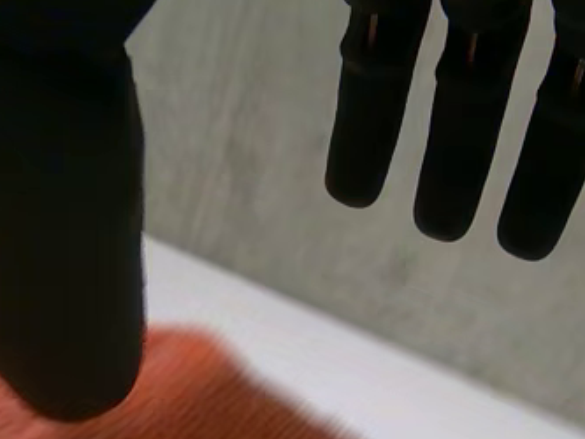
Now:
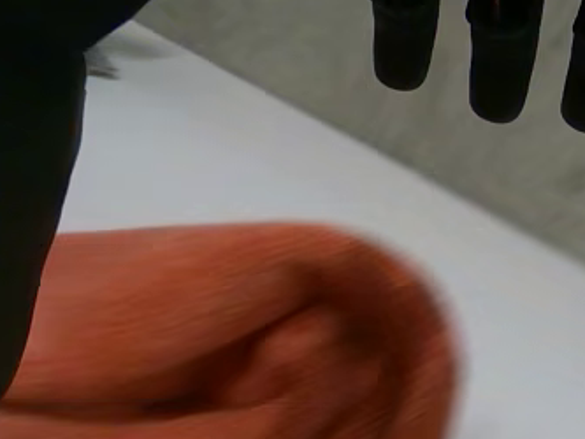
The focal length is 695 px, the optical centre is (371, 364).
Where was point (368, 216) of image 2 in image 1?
[164, 318]
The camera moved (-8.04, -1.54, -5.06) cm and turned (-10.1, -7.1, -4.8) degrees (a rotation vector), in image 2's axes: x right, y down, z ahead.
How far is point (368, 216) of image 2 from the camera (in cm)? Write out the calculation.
Same point in image 1: (164, 318)
Lens distortion: small
Without the rotation = (164, 318) rotated by (10.1, 7.1, 4.8) degrees = (260, 181)
Parallax in x = 260 − 368 = -108 px
Pixels from centre = 260 − 371 = -111 px
Depth = (focal length × move right − pixels from centre × move ahead) ÷ parallax = (695 × (-8.04) − (-111) × (-5.06)) ÷ (-108) = (-5587.8 − 561.66) ÷ (-108) = -6149.46 ÷ (-108) = 56.9 cm
